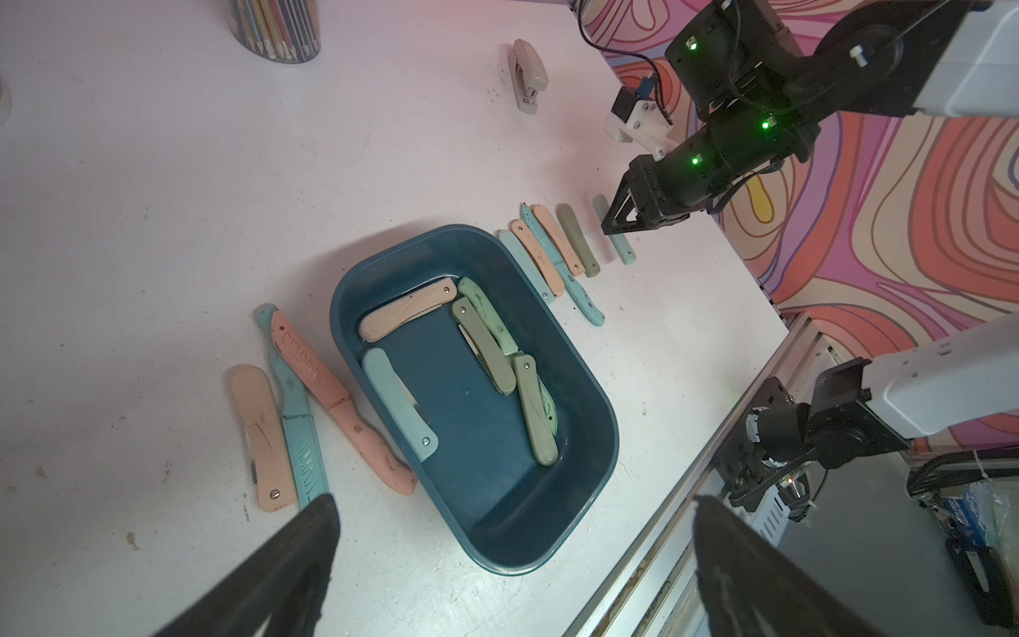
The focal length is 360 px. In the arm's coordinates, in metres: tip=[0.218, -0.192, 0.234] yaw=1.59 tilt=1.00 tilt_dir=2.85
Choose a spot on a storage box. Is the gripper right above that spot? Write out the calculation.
Storage box: pixel (585, 440)
Spot straight below the gripper: (390, 507)
Gap right in the picture ≈ 0.164 m
Gap up in the picture ≈ 0.051 m
Picture right, in the arm's axes = (cos(yaw), sin(yaw)) = (cos(1.59), sin(1.59)) = (-0.019, 1.000)
Picture up, in the arm's axes = (-sin(yaw), cos(yaw)) = (-1.000, -0.019)
Move = gap right × picture right + gap up × picture up = 0.164 × (-0.019, 1.000) + 0.051 × (-1.000, -0.019) = (-0.054, 0.163) m
Goal = tip + move = (0.218, -0.192) + (-0.054, 0.163) = (0.164, -0.029) m
Length of the move = √((-0.054)² + 0.163²) = 0.172 m
Lined up (within 0.02 m)? 0.172 ≥ 0.02, so no
